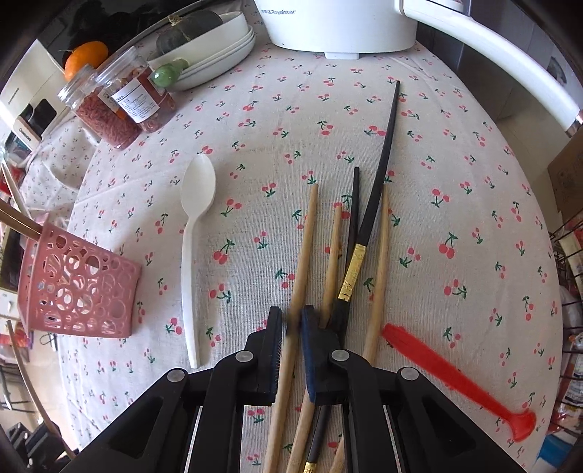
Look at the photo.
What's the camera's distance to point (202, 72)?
19.3 cm
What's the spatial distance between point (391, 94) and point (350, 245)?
16.7 cm
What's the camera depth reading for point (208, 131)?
18.8 cm
